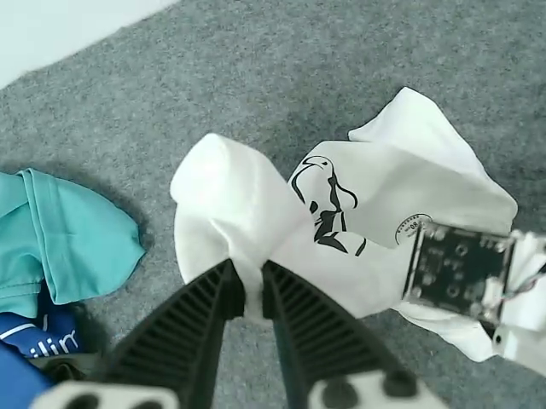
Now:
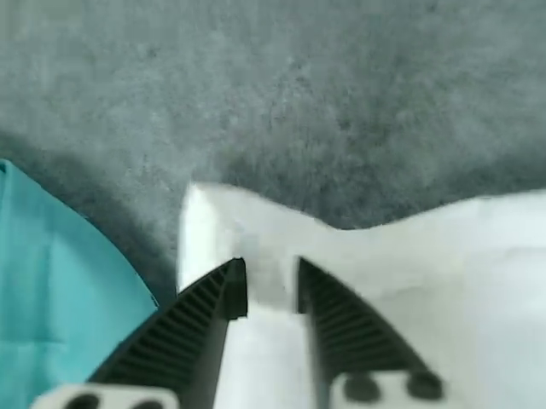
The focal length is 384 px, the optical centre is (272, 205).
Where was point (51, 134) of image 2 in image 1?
[46, 152]
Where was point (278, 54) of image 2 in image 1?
[151, 72]
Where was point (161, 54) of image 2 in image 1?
[91, 92]
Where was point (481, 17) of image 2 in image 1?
[249, 18]
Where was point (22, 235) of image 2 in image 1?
[47, 190]
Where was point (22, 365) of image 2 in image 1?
[65, 245]
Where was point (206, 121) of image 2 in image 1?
[124, 118]
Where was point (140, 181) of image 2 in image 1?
[99, 159]
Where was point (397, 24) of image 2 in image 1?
[207, 36]
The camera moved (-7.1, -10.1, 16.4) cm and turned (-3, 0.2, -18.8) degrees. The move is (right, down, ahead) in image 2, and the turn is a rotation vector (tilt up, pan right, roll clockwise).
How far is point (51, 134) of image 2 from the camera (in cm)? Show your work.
Same point in image 1: (46, 152)
Lens distortion: small
With the camera's turn undone = (46, 152) rotated by (3, -0.2, 18.8) degrees = (74, 60)
Parallax in y = 60 − 134 = -74 px
Pixels from centre = 60 − 205 = -145 px
Depth = (focal length × move down − pixels from centre × move ahead) ÷ parallax = (384 × (-10.1) − (-145) × 16.4) ÷ (-74) = (-3878.4 − (-2378)) ÷ (-74) = -1500.4 ÷ (-74) = 20.3 cm
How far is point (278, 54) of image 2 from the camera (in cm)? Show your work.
Same point in image 1: (151, 72)
Lens distortion: small
With the camera's turn undone = (151, 72) rotated by (3, -0.2, 18.8) degrees = (201, 16)
Parallax in x = 201 − 278 = -77 px
Pixels from centre = 201 − 272 = -71 px
Depth = (focal length × move right − pixels from centre × move ahead) ÷ parallax = (384 × (-7.1) − (-71) × 16.4) ÷ (-77) = (-2726.4 − (-1164.4)) ÷ (-77) = -1562 ÷ (-77) = 20.3 cm
